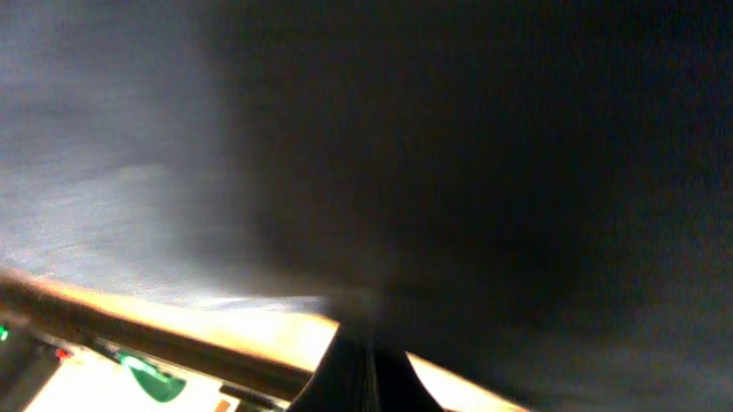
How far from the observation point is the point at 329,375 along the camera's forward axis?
6.5 centimetres

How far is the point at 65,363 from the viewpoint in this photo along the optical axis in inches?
13.09

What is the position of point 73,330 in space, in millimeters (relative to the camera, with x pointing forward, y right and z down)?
(311, -245, 107)

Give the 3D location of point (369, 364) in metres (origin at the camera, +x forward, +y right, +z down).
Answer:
(0.072, 0.001, 0.031)

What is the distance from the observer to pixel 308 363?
221 millimetres

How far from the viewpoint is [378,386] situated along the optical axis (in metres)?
0.063

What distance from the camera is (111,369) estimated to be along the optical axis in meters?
0.311

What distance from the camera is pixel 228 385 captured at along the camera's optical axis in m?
0.253

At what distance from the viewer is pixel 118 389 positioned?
332mm

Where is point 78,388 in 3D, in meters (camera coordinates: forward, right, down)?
(0.336, -0.260, 0.168)

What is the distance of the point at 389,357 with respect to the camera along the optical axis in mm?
72

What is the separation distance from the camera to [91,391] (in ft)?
1.111

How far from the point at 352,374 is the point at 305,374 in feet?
0.626
